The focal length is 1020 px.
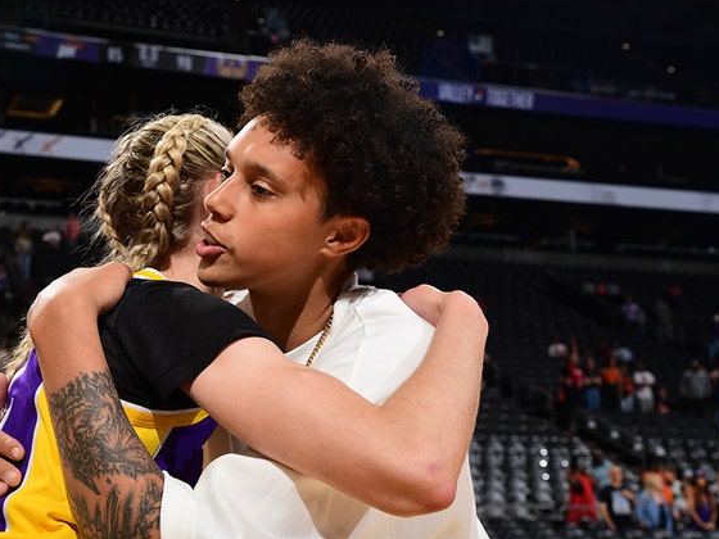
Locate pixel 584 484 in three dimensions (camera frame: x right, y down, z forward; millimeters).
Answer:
(2278, 2185, 10659)

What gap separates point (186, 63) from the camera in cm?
2048

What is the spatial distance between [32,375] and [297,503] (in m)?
0.54

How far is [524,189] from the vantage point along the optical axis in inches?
934

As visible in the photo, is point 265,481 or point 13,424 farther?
point 13,424

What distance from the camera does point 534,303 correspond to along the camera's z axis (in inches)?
857

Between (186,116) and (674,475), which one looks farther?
(674,475)

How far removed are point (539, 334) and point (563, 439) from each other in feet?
20.4

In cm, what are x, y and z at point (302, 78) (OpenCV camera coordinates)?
(-10, -33, 178)

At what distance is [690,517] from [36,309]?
10.5 meters

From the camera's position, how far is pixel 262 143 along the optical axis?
5.66 ft

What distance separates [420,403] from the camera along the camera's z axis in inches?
56.7

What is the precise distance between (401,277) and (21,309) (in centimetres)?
795

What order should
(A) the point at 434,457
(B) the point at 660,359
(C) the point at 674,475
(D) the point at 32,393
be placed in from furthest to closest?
(B) the point at 660,359 > (C) the point at 674,475 > (D) the point at 32,393 > (A) the point at 434,457

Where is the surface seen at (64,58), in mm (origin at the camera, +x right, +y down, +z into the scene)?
(-5697, -4092, 19419)

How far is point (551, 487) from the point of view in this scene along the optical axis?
1195 cm

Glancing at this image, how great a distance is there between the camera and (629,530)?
1012 centimetres

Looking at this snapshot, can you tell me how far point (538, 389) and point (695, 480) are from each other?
5132 mm

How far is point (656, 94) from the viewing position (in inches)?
962

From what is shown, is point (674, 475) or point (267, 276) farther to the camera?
point (674, 475)

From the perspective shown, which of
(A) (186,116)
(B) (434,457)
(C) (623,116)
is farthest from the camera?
(C) (623,116)

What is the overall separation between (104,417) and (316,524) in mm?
353

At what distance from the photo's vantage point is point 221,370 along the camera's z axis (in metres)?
1.44
